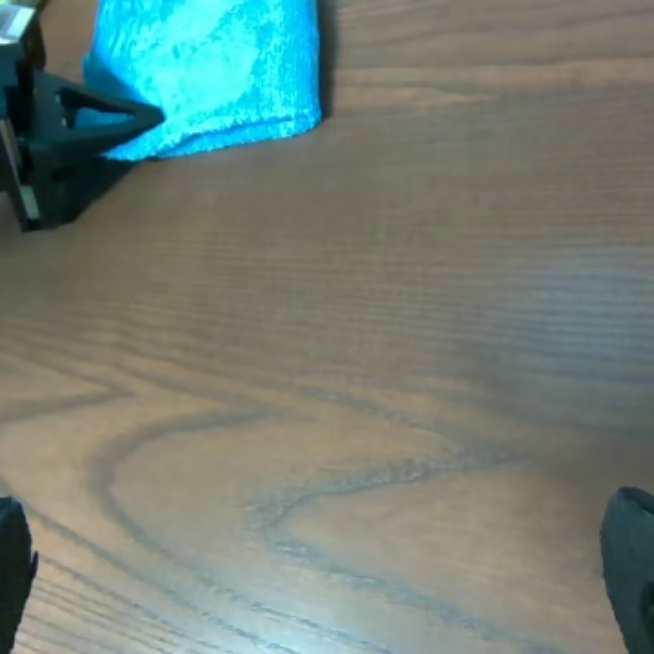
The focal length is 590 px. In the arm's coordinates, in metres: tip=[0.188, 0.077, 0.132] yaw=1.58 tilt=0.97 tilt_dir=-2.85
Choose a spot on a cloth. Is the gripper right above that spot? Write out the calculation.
Cloth: at (206, 57)
Spot straight below the gripper: (453, 593)
Gap right in the picture ~ -0.108 m
Gap up in the picture ~ 0.296 m
Picture right, in the arm's axes = (cos(yaw), sin(yaw)) = (cos(1.58), sin(1.58)) = (-0.009, 1.000)
Picture up, in the arm's axes = (-sin(yaw), cos(yaw)) = (-1.000, -0.009)
Move = gap right * picture right + gap up * picture up = -0.108 * (-0.009, 1.000) + 0.296 * (-1.000, -0.009) = (-0.295, -0.111) m
Goal = tip + move = (0.188, 0.077) + (-0.295, -0.111) = (-0.107, -0.034) m
Length of the move = sqrt((-0.295)**2 + (-0.111)**2) = 0.315 m
Lined up (within 0.02 m)? 0.315 >= 0.02, so no
